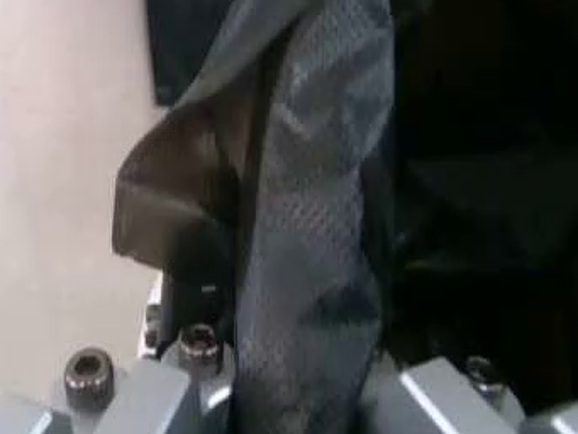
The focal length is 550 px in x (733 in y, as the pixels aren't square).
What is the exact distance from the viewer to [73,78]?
36.5 cm

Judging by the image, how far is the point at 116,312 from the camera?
0.487m

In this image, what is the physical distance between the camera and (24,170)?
38.1 centimetres

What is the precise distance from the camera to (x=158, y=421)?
0.075 metres

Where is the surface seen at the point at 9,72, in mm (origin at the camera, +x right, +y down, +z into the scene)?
(-188, -73, 343)

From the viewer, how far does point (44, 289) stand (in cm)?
44.0

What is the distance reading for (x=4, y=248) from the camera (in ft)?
1.327

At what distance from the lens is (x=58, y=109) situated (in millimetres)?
371

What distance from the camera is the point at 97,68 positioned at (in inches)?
14.53

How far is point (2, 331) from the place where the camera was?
0.442 meters
